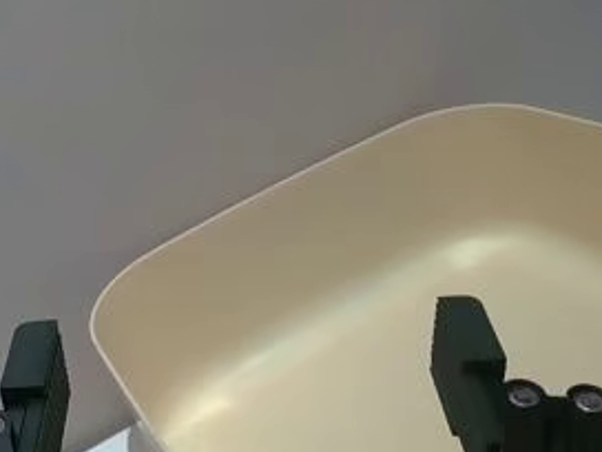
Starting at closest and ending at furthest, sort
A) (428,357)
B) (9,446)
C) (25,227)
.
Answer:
1. (9,446)
2. (25,227)
3. (428,357)

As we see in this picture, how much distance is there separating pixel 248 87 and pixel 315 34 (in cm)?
4.3

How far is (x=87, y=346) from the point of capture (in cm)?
39.4

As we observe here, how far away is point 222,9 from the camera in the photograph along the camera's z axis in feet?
1.261

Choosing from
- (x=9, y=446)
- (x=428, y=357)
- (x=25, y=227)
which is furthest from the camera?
(x=428, y=357)

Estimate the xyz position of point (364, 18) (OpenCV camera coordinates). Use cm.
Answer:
(3.1, -10.2, 43.1)

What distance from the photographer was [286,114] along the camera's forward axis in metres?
0.422

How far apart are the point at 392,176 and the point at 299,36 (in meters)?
0.084

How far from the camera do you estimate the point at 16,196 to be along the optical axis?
0.355 metres

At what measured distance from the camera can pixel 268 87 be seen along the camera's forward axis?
16.21 inches

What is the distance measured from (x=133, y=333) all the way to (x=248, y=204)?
0.077m

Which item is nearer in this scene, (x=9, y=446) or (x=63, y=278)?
(x=9, y=446)

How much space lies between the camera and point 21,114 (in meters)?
0.345

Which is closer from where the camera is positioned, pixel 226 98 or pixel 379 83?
pixel 226 98

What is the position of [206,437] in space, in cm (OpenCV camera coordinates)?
(-4.1, 9.1, 37.9)

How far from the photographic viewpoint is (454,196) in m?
0.468

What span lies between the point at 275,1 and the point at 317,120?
0.215 feet

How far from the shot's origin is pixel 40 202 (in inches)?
14.26

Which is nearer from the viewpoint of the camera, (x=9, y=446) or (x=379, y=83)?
(x=9, y=446)

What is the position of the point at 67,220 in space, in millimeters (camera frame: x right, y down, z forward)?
(-102, -2, 372)

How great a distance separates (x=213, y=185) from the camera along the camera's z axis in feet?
1.344

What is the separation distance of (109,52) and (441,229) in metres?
0.202
